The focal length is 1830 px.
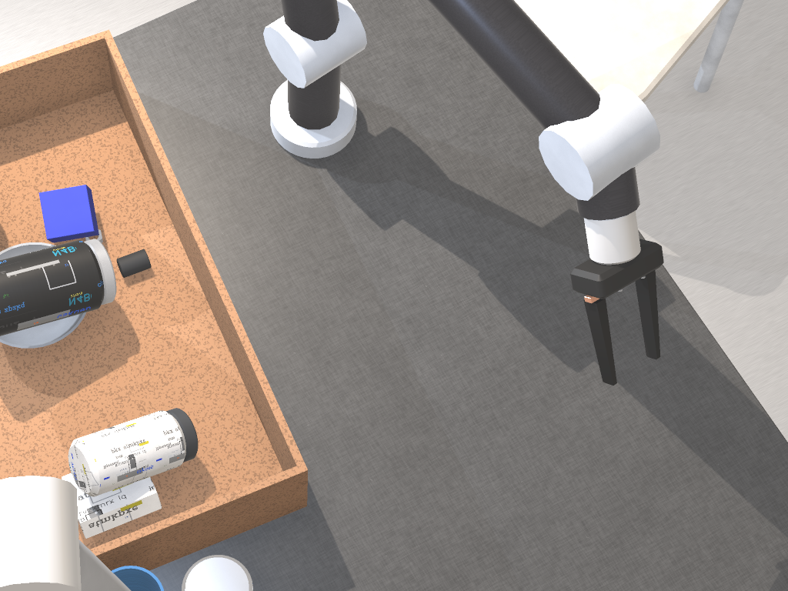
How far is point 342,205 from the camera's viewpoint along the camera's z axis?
7.286 feet

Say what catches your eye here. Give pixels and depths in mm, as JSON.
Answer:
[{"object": "jar", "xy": [132, 451], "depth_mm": 1973}]

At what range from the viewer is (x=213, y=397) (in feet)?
6.901

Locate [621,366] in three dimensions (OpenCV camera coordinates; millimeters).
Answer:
(267, 84, 2149)

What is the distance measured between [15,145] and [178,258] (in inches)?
9.91

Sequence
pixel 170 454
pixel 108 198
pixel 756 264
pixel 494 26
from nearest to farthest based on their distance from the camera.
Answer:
pixel 494 26 → pixel 170 454 → pixel 108 198 → pixel 756 264

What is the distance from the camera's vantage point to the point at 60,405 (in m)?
2.089

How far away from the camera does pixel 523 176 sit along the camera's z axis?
7.385 ft

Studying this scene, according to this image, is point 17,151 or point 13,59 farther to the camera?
point 13,59

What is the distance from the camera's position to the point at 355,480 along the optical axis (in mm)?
2073

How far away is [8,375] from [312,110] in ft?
1.551

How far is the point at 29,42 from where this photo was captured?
3.110 metres

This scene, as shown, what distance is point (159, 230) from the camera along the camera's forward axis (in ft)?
7.187

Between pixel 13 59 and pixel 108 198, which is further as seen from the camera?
pixel 13 59

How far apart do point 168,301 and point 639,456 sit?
1.891 feet

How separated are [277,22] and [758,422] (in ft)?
2.364

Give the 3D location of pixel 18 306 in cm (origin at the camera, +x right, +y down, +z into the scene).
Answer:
(-41.3, 1.2, 201.1)

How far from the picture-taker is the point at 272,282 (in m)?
2.172
